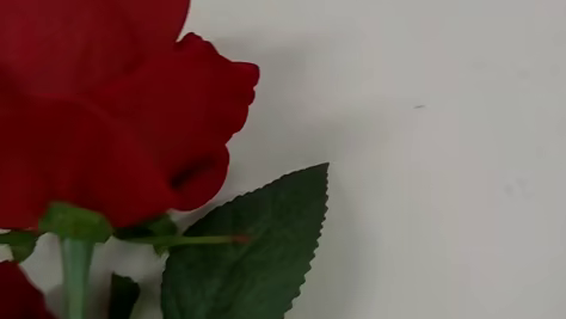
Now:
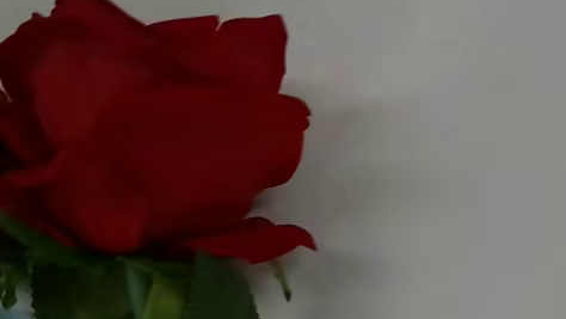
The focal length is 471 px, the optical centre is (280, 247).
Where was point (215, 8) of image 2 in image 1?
out of view
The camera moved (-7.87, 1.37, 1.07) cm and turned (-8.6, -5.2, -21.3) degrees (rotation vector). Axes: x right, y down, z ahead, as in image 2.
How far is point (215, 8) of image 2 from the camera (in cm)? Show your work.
Same point in image 1: out of view, so can't triangulate
Depth: about 15.5 cm
